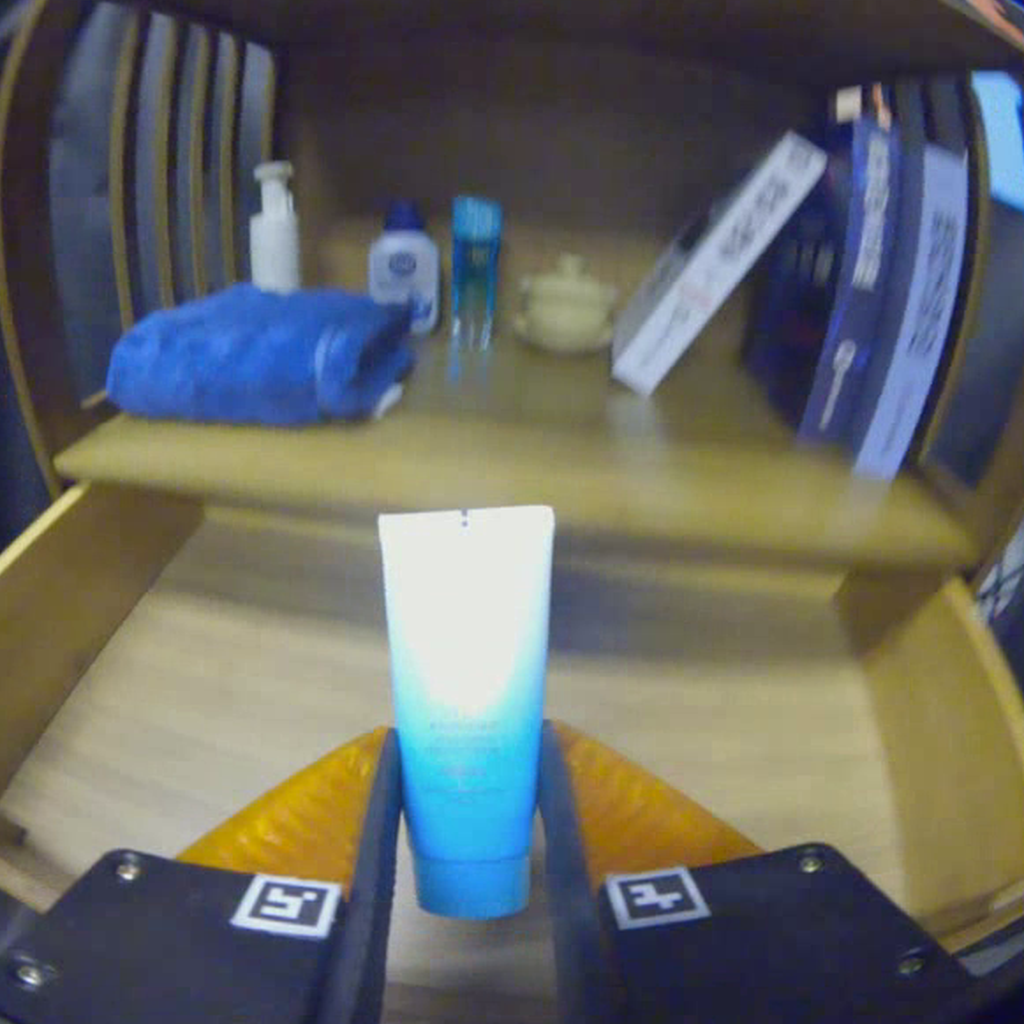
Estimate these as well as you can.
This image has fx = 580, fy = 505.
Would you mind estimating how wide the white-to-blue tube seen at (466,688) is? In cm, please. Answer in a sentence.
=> The span of the white-to-blue tube seen at (466,688) from edge to edge is 3.4 cm.
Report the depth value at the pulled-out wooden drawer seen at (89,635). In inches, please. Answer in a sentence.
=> The distance between the lens and the pulled-out wooden drawer seen at (89,635) is 10.9 in.
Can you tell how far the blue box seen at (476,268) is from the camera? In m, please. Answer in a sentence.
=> The estimated depth of the blue box seen at (476,268) from the camera is 0.404 m.
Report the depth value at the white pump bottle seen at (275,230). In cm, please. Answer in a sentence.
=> The range from the camera to the white pump bottle seen at (275,230) is 39.2 cm.
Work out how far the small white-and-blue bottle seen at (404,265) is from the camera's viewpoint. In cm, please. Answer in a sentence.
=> The distance between the lens and the small white-and-blue bottle seen at (404,265) is 42.0 cm.
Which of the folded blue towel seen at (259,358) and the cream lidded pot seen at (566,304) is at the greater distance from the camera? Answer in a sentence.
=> For the folded blue towel seen at (259,358) versus the cream lidded pot seen at (566,304), the deeper object is the cream lidded pot.
